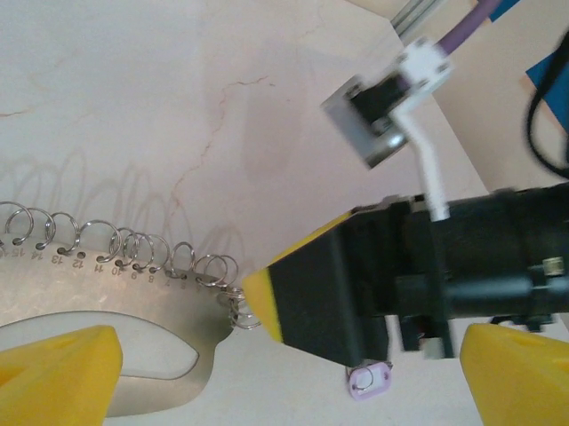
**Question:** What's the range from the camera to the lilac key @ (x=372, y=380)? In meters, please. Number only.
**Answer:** 0.273

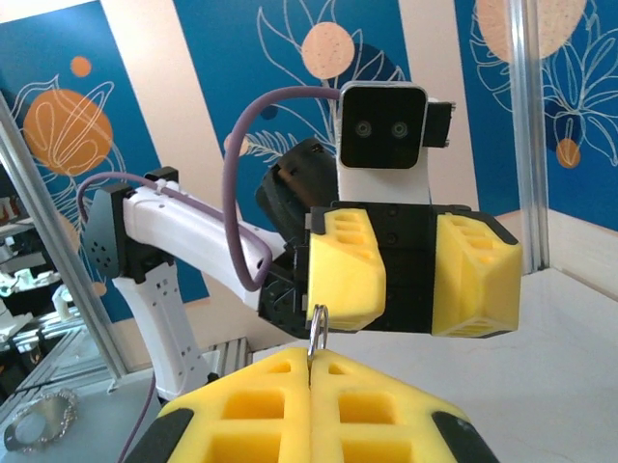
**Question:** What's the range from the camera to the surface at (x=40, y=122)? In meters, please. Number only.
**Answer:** 0.713

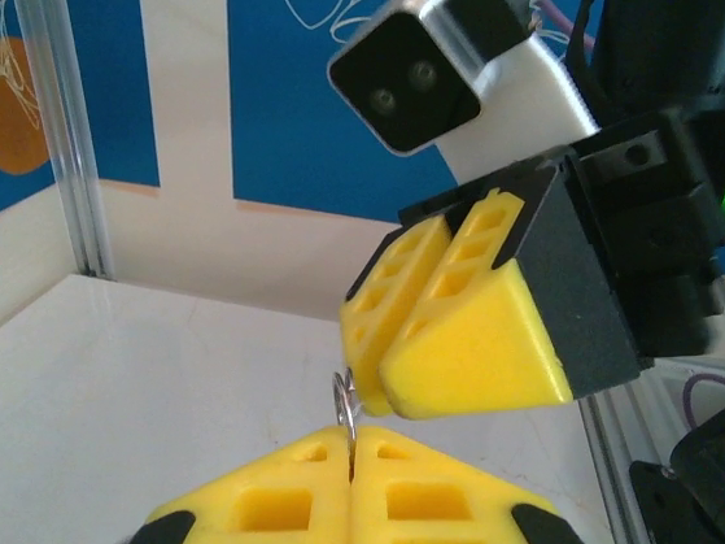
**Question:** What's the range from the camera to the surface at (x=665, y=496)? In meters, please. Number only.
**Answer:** 0.471

